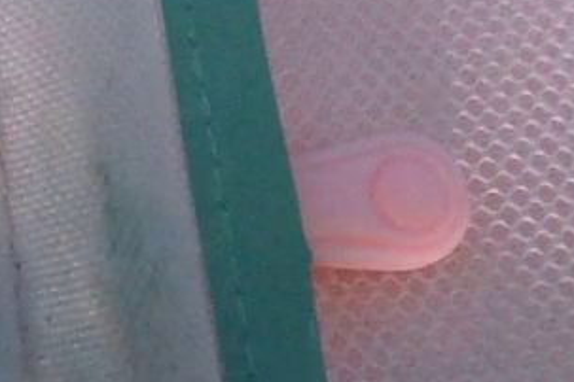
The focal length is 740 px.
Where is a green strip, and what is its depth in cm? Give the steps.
Position in the image: (239, 216)
Edges: (200, 228), (299, 211)
Span in the image = √((299 − 200)² + (228 − 211)²) = 100 px
Real span ≈ 1.2 cm
Depth = focal length × real span / span in the image = 740 × 1.2 / 100 = 8.9 cm
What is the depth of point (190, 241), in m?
0.085
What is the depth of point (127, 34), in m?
0.088
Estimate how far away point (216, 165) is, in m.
0.085
